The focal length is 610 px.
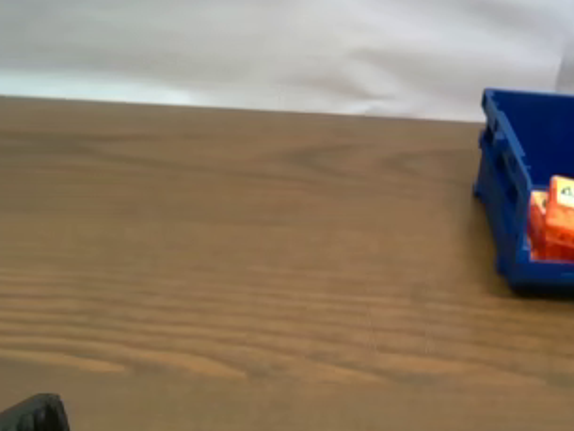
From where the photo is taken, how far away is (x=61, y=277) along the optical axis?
40.2 centimetres

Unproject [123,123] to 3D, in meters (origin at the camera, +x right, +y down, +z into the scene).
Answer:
(-0.153, -0.088, 0.599)

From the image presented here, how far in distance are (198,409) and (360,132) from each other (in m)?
0.35

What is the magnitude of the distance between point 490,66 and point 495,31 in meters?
0.04

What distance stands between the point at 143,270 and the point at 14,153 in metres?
0.21

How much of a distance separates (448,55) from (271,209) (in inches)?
9.61

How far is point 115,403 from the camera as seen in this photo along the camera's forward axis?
1.041ft

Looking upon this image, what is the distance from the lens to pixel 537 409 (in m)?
0.31

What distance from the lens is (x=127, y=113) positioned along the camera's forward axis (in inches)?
24.30

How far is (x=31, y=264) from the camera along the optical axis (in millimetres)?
413

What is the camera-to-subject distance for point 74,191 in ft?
1.61

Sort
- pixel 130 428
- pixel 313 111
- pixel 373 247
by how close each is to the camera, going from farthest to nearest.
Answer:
1. pixel 313 111
2. pixel 373 247
3. pixel 130 428

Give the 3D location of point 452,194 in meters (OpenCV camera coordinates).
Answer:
(0.138, -0.017, 0.495)

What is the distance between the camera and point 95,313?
1.227 ft

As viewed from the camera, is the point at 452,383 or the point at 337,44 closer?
the point at 452,383

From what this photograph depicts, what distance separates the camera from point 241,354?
1.129 feet

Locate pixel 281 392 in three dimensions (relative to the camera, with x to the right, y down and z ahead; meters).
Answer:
(-0.002, 0.092, 0.321)

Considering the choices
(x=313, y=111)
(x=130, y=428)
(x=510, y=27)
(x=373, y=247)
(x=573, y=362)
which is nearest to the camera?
(x=130, y=428)

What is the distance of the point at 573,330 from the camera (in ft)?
1.17

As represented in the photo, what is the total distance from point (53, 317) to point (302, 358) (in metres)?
0.15

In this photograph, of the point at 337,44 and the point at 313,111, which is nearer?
the point at 337,44

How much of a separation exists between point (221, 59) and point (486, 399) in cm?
42.1
